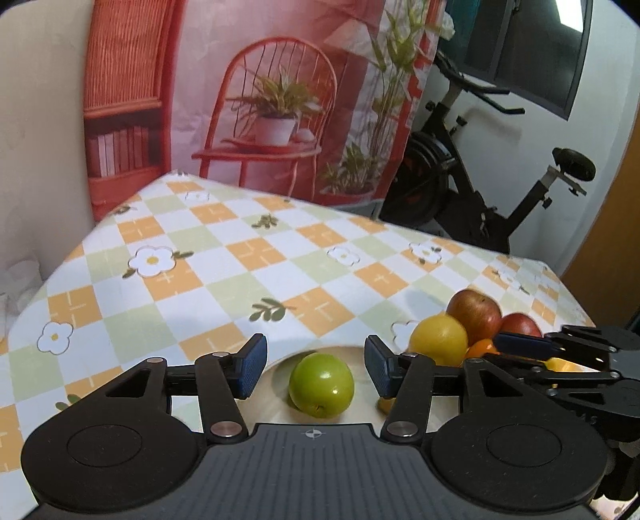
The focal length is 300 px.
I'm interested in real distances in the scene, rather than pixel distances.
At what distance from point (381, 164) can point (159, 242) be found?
1.10m

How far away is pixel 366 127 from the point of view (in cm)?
104.1

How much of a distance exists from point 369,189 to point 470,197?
0.47 metres

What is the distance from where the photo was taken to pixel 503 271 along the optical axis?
1.592 ft

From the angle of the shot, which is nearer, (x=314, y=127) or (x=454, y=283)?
(x=454, y=283)

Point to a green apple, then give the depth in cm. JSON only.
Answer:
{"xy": [322, 385], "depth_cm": 17.1}

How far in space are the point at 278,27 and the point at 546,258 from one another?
1.50 metres

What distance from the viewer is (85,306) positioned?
0.731ft

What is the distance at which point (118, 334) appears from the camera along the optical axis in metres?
0.21

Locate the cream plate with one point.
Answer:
(360, 355)

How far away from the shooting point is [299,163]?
94.5cm

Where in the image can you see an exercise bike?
(480, 192)

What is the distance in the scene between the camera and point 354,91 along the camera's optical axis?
89.1cm

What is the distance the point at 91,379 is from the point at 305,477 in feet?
0.72

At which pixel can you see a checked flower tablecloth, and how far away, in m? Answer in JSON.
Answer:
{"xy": [256, 256], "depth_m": 0.351}

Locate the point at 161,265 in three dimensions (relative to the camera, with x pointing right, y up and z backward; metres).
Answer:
(-0.167, 0.006, -0.296)

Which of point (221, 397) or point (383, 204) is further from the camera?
point (383, 204)

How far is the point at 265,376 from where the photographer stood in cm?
19.7

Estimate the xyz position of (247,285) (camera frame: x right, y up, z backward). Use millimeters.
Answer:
(-71, -15, -307)

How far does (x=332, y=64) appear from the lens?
765 millimetres

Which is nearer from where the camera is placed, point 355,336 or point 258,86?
point 355,336
